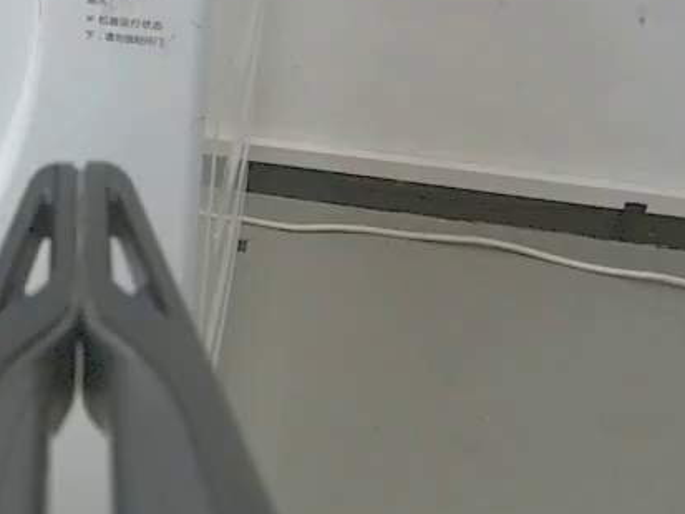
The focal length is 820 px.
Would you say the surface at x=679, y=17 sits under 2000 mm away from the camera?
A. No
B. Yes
B.
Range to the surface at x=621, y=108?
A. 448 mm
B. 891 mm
B.
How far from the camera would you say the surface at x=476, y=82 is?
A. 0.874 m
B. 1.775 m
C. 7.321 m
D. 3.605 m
A.
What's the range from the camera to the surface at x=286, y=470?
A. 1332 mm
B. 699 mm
B.
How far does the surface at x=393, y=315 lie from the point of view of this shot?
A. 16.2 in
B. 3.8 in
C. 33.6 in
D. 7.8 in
C.
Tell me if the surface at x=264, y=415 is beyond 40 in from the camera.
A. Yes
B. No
B.
